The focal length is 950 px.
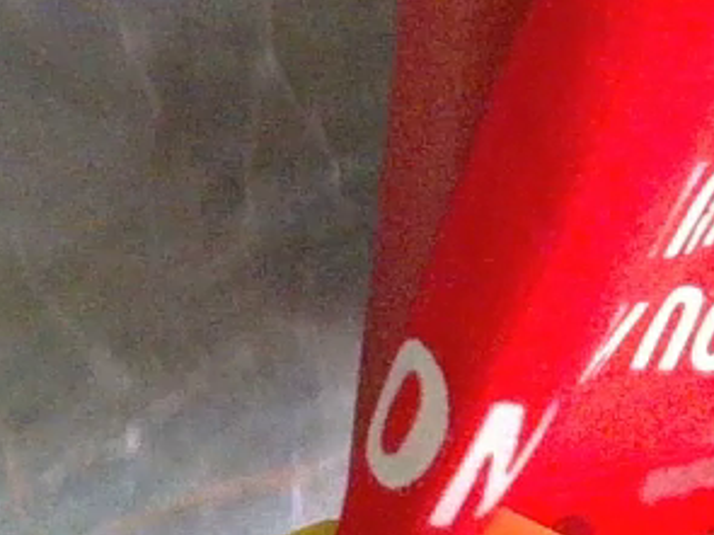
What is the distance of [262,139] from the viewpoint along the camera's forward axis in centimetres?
9.7

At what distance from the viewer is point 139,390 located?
0.107 meters

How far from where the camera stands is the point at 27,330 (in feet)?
0.310

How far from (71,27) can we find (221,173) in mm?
23

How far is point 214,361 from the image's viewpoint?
112mm

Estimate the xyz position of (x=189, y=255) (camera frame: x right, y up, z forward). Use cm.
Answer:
(-1.8, 0.1, 10.0)

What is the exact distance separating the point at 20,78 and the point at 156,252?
2.5 centimetres

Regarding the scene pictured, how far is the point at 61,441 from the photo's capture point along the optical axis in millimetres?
106

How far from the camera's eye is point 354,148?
104 mm

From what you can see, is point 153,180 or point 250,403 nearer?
point 153,180

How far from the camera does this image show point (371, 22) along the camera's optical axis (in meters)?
0.095

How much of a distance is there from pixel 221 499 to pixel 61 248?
0.049 meters

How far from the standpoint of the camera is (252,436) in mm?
123

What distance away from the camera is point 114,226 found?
0.305 feet

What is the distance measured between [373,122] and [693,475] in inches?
2.28

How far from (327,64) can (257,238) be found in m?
0.021

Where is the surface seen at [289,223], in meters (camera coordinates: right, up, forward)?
(-0.007, 0.005, 0.106)

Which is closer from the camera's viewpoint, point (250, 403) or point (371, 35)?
point (371, 35)

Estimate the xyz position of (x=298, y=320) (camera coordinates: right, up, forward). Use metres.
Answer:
(-0.007, -0.006, 0.115)
